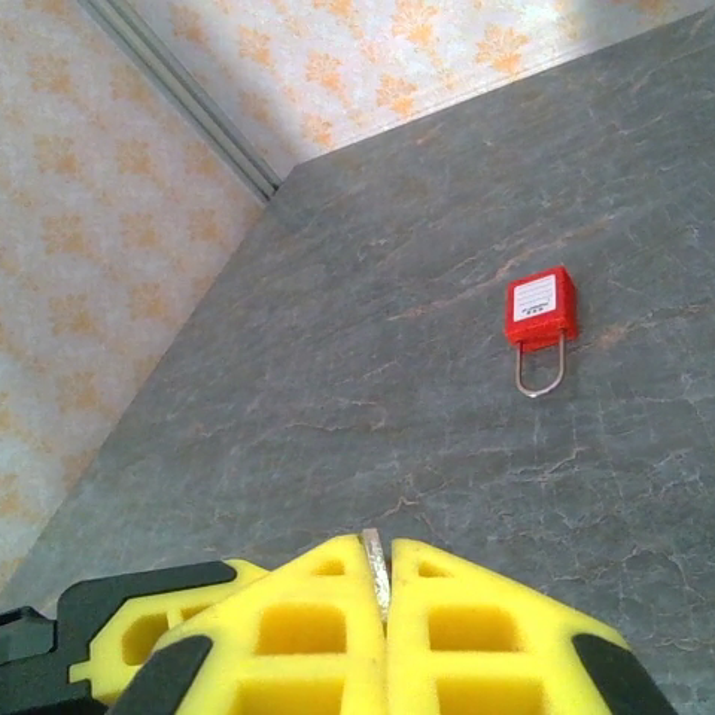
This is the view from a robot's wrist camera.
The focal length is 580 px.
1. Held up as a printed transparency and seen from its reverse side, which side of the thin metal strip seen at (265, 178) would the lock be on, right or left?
left
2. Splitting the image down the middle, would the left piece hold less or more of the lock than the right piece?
less
